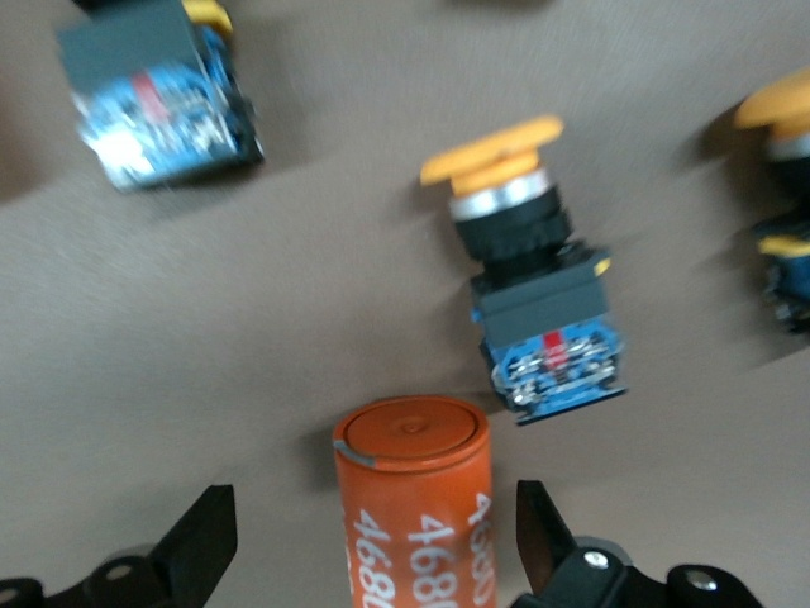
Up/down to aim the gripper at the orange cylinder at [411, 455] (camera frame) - Up.
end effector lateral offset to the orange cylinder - 11 millimetres to the right.
